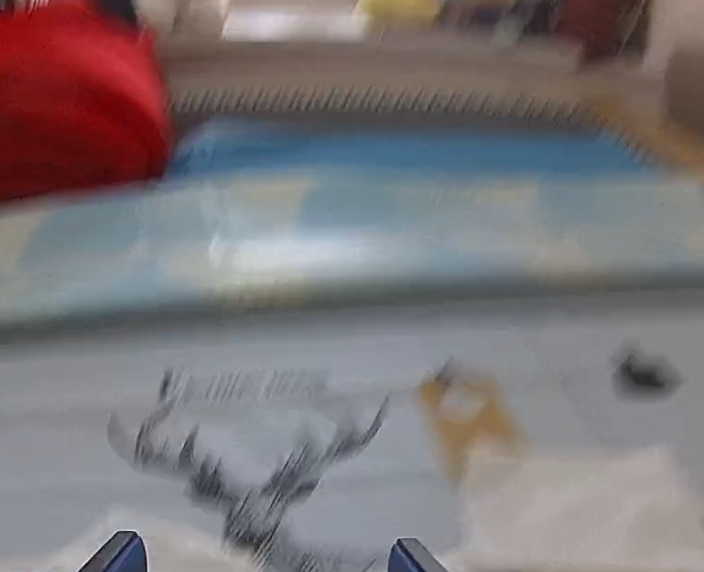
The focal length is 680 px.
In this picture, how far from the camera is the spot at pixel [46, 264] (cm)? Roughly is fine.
about 63 cm
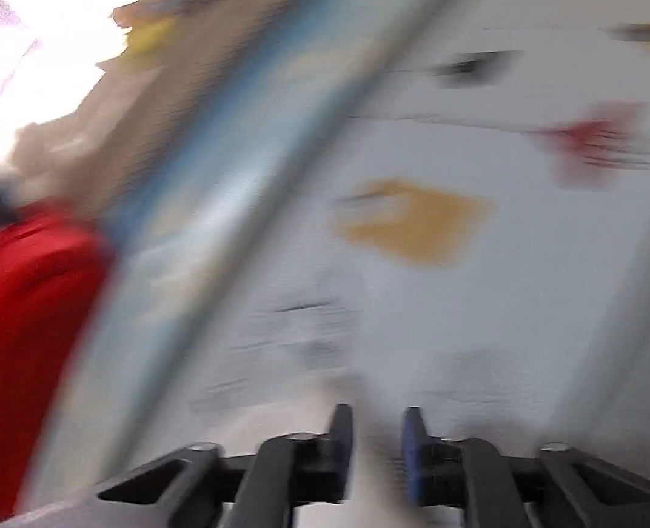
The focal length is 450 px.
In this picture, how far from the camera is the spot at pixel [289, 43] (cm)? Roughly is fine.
about 81 cm
